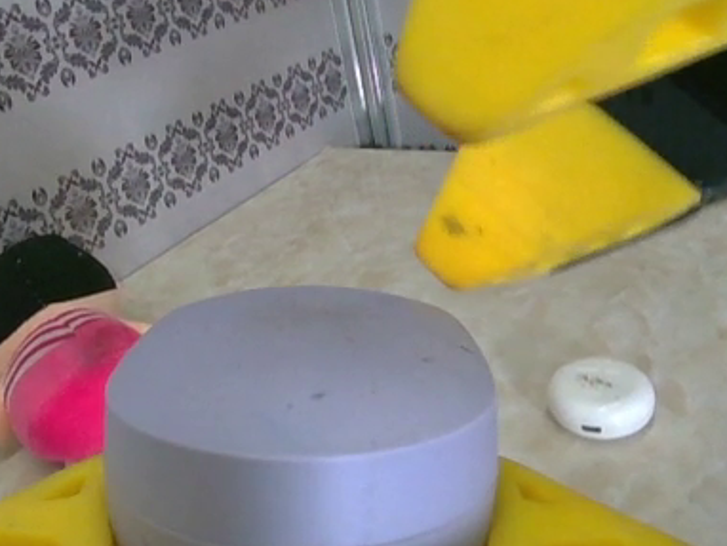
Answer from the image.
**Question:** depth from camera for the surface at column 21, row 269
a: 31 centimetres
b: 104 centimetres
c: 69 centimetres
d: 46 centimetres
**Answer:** d

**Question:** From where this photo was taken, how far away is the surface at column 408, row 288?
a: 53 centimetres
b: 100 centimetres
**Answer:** a

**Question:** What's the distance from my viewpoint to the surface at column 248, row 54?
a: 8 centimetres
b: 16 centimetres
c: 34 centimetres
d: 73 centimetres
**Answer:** d

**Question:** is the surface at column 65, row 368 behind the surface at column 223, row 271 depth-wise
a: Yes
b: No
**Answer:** b

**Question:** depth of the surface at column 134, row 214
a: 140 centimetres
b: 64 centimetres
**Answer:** b

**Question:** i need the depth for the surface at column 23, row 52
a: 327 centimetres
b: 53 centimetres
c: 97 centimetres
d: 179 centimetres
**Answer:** b

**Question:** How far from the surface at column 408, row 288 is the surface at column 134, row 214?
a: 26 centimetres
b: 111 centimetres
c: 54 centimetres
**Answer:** a

